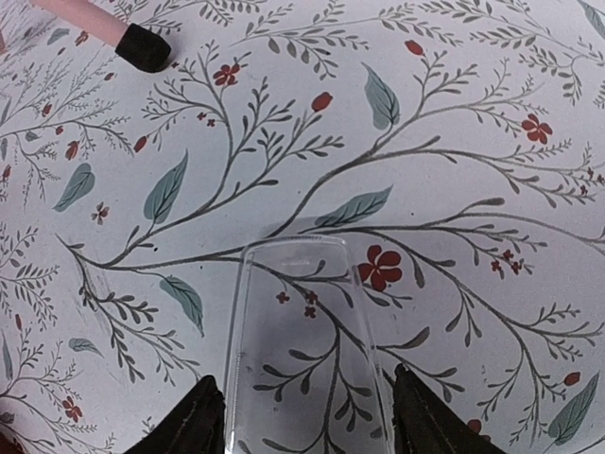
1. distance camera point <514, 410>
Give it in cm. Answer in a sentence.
The camera sees point <514, 410> at a depth of 8.9 centimeters.
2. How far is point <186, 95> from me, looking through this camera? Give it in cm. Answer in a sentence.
In camera coordinates, point <186, 95> has a depth of 13.5 centimeters.
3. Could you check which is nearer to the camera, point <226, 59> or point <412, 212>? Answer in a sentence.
Measured from the camera, the closer of point <226, 59> and point <412, 212> is point <412, 212>.
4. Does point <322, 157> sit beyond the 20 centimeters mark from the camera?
no
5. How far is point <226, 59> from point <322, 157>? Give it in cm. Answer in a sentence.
Taking depth into account, point <226, 59> and point <322, 157> are 7.1 centimeters apart.
